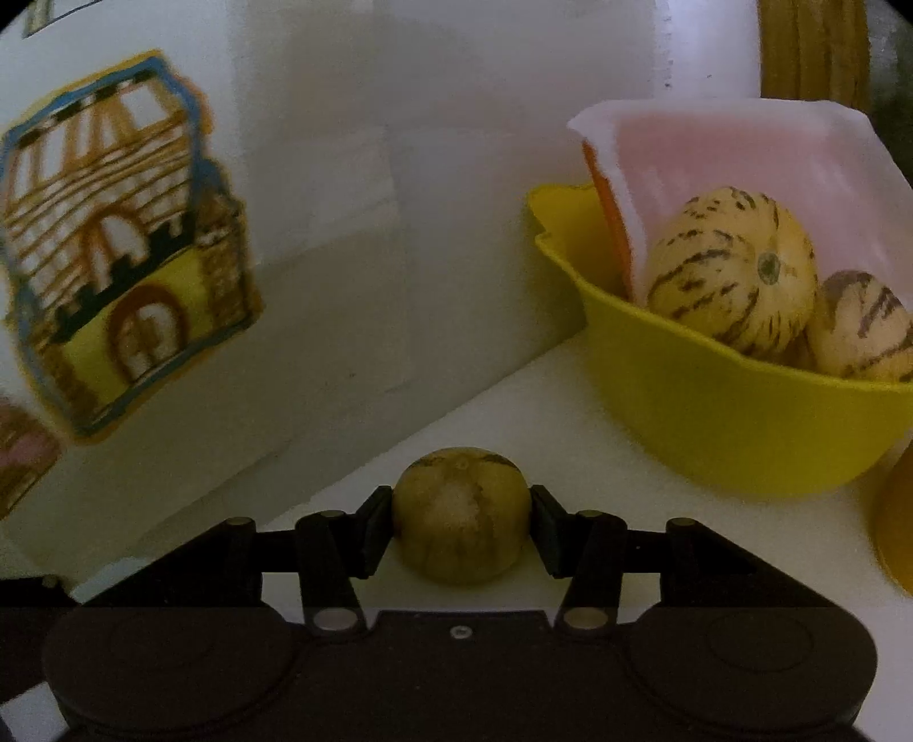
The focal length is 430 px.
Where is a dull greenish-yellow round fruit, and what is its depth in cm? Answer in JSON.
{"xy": [459, 514], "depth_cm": 11.5}
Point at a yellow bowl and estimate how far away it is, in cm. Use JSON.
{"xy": [735, 423], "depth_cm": 10.8}
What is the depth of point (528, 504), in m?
0.126
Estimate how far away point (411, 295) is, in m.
0.169
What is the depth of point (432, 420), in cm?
20.9
